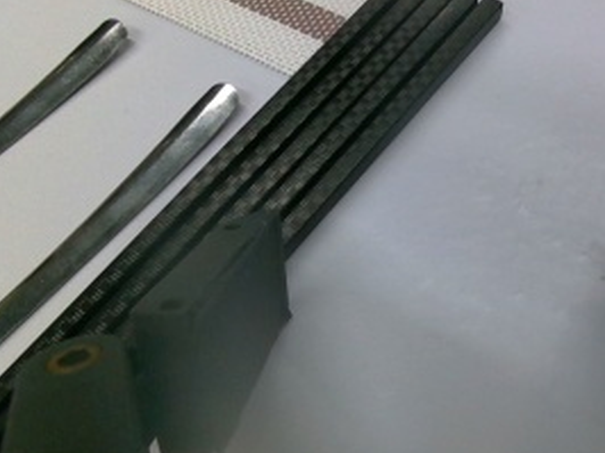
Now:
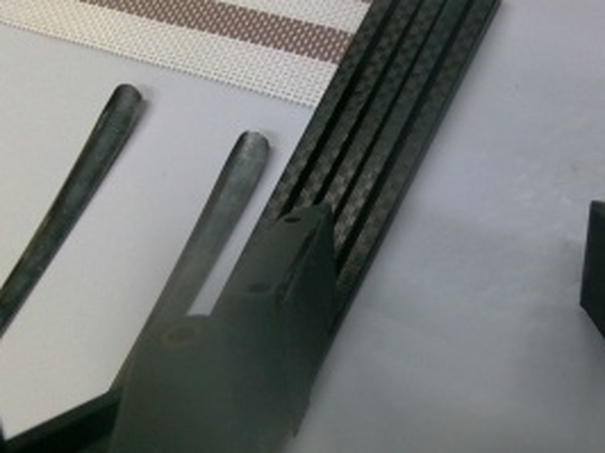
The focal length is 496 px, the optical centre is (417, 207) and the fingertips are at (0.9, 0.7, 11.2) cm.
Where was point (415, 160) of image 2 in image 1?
[377, 142]
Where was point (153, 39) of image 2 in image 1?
out of view
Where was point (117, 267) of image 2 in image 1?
[47, 188]
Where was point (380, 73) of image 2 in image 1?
[366, 56]
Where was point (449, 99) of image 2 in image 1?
[427, 92]
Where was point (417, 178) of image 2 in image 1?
[378, 160]
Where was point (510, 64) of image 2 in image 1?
[496, 75]
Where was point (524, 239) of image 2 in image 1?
[474, 240]
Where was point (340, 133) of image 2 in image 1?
[309, 101]
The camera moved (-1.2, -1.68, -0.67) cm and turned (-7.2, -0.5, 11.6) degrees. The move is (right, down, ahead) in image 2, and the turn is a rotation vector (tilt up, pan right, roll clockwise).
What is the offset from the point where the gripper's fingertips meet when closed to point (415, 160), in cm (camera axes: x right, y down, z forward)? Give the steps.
Same point in image 1: (377, 142)
Lens distortion: small
Without the rotation = (377, 142) rotated by (7.2, 0.5, -11.6) degrees = (362, 87)
Shift in y = 87 - 160 = -73 px
Pixels from centre = 87 - 207 = -120 px
Depth = (focal length × move down - pixels from centre × move ahead) / shift = (496 × (-1.68) - (-120) × (-0.67)) / (-73) = (-833.28 - 80.4) / (-73) = -913.68 / (-73) = 12.5 cm
Right of the camera = (x - centre x) × depth / focal length = (415 - 417) × 12.5 / 496 = -0.1 cm
Down from the camera = (y - centre y) × depth / focal length = (160 - 207) × 12.5 / 496 = -1.2 cm
From the fingertips = (right, down, depth) - fingertips = (-0.1, -1.2, 12.5) - (0.9, 0.7, 11.2) = (-1.0, -1.9, 1.3) cm
Would closing now pinch that exact spot? no
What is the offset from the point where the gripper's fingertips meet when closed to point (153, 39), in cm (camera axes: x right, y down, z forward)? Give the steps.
Same point in image 1: out of view, so can't triangulate
Depth ≈ 15.0 cm
Right of the camera = (x - centre x) × depth / focal length = (153 - 417) × 15.0 / 496 = -8.0 cm
Down from the camera = (y - centre y) × depth / focal length = (39 - 207) × 15.0 / 496 = -5.1 cm
From the fingertips = (right, down, depth) - fingertips = (-8.0, -5.1, 15.0) - (0.9, 0.7, 11.2) = (-8.9, -5.8, 3.8) cm
Would closing now pinch that exact spot? no
